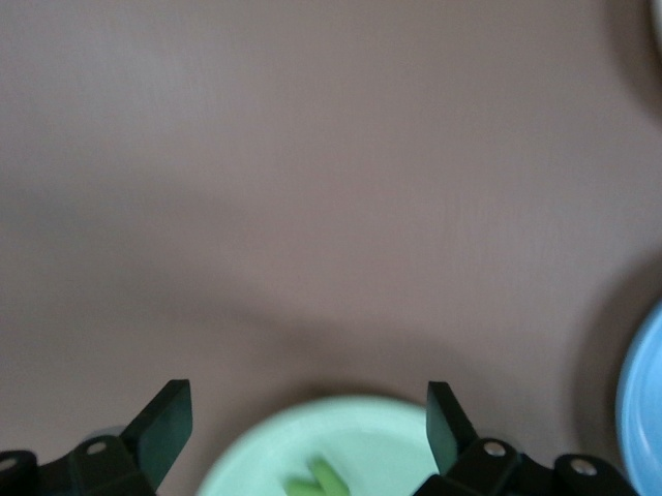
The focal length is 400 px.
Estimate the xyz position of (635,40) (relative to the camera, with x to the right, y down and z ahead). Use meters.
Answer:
(0.174, -0.122, 0.230)

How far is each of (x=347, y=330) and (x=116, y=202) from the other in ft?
0.53

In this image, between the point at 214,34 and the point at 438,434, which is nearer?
the point at 438,434

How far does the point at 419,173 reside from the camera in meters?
0.24

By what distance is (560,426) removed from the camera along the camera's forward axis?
9.59 inches

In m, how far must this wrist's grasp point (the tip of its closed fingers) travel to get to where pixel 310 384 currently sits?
0.08

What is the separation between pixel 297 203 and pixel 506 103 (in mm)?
136

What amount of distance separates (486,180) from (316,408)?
166 mm

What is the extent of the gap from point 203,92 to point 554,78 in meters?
0.21

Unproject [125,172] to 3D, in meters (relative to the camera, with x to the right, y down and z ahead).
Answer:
(-0.126, -0.049, 0.241)

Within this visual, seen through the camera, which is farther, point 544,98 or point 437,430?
point 544,98

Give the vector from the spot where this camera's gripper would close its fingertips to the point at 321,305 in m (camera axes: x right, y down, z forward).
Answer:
(0.002, -0.030, 0.078)

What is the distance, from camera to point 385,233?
9.42 inches

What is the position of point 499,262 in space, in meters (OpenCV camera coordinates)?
(0.098, 0.006, 0.239)

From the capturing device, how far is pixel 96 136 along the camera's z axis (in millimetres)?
240

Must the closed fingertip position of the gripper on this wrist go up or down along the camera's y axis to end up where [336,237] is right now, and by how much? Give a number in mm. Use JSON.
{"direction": "up", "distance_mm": 71}

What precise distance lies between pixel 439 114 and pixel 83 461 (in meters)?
0.23

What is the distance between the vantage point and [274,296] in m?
0.24

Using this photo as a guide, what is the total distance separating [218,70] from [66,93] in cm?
9.3

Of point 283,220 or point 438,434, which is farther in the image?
point 283,220

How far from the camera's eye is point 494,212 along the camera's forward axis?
9.34 inches

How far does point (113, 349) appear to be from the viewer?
247 millimetres

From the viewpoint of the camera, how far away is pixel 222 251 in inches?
9.53

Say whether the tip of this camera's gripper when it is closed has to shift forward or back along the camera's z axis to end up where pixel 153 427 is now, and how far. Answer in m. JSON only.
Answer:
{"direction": "back", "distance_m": 0.045}

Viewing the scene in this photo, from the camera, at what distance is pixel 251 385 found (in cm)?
24.6
